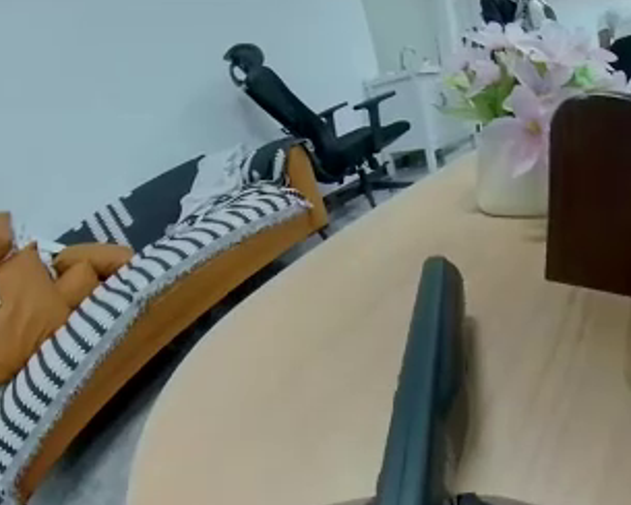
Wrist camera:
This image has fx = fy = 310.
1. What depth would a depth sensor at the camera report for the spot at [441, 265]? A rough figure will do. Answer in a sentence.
The camera is separated from the spot at [441, 265] by 6 inches.
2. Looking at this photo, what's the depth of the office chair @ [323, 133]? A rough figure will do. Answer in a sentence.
The distance between the camera and the office chair @ [323, 133] comes out to 66 inches.
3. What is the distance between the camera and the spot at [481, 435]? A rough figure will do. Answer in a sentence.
Measured from the camera, the spot at [481, 435] is 4 inches away.
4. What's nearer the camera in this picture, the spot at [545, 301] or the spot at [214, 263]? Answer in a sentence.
Comparing how far the spot at [545, 301] and the spot at [214, 263] are from the camera, the nearer is the spot at [545, 301].
